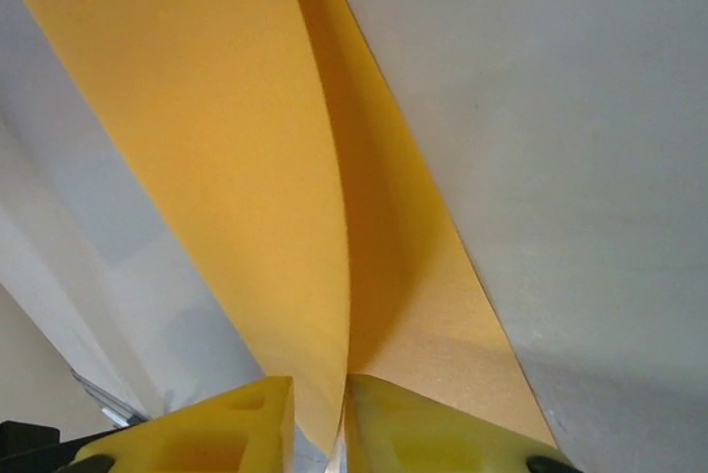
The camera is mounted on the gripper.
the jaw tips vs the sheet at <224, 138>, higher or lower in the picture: lower
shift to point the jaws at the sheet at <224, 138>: 2.1 cm left / 3.7 cm up
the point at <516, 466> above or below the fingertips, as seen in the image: below
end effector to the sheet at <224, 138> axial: 4.0 cm
